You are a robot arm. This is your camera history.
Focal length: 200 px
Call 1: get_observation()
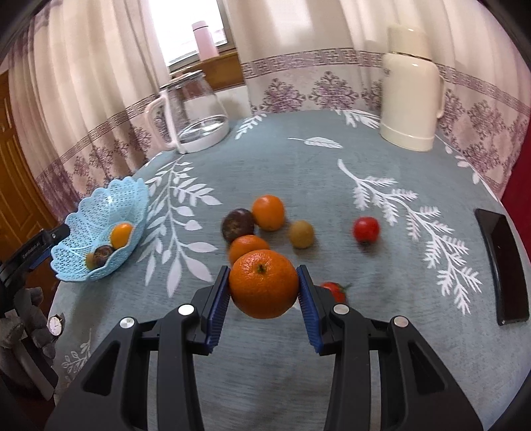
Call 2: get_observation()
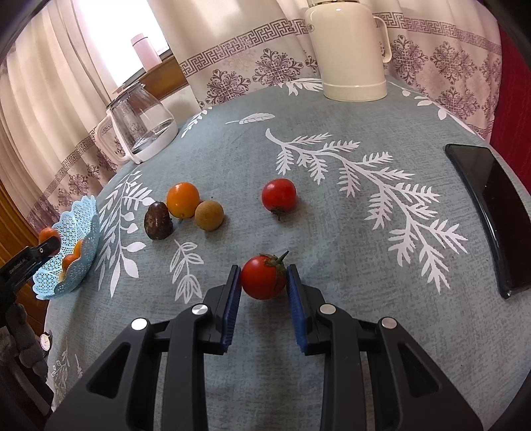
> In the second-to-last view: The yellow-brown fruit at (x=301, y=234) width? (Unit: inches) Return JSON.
{"estimate_in": 1.0}
